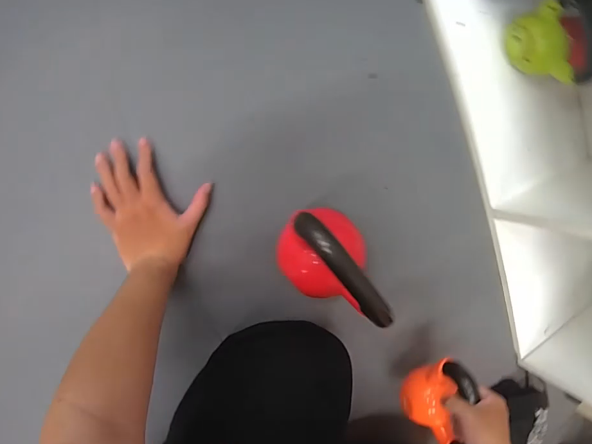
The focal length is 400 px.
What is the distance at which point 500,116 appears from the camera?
1.938 feet

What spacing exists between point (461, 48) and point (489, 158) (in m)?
0.195

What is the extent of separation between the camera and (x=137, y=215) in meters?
0.471

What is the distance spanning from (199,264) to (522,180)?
557 mm

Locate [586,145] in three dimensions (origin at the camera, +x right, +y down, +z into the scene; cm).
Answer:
(61.0, -18.4, 67.2)

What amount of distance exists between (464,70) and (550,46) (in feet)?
0.504

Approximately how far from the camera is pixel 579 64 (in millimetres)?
462

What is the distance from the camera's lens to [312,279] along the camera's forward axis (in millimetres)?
476

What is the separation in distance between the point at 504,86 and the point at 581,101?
239 millimetres

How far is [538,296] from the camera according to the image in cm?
66.6

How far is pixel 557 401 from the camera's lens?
85.2 cm

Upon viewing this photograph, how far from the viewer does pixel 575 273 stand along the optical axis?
0.685 m

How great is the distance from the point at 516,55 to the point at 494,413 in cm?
56.1

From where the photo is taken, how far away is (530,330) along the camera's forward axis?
68.4 cm

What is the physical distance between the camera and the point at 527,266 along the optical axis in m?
0.647

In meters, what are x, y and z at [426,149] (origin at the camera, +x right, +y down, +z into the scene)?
(0.198, -0.116, 0.583)

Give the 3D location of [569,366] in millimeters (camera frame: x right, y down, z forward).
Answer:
(537, 293, 617)
